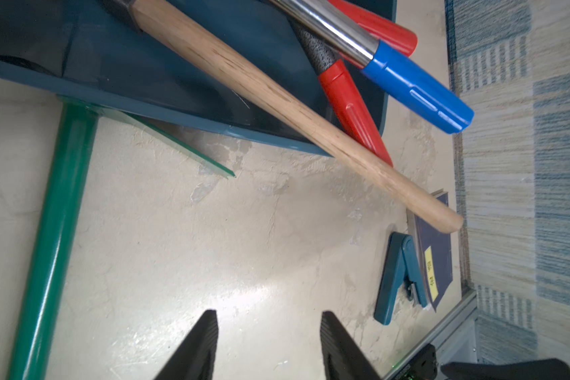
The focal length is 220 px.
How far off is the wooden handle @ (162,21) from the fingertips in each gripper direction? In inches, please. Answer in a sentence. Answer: The TCP reaches the wooden handle @ (162,21) after a tool-frame translation of 3.3 in left, 4.8 in up and 5.8 in forward.
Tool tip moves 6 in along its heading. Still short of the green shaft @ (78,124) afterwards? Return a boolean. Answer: false
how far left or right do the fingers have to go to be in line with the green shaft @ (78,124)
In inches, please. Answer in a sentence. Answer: To line the gripper up with the green shaft @ (78,124), it needs to move 5.8 in left.
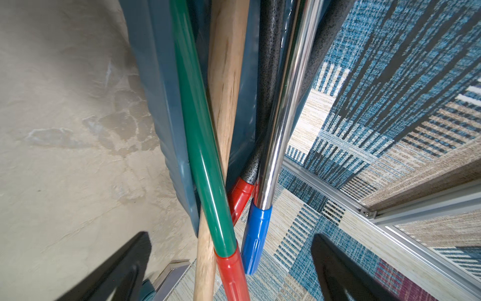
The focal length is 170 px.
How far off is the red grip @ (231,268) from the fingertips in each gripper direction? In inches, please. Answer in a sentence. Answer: The TCP reaches the red grip @ (231,268) after a tool-frame translation of 0.1 in left, 3.3 in down and 1.3 in forward.
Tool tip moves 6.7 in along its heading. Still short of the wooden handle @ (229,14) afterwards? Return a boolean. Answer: false
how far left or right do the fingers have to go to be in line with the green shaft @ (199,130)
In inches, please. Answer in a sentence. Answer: To line the gripper up with the green shaft @ (199,130), it needs to move 0.9 in left.
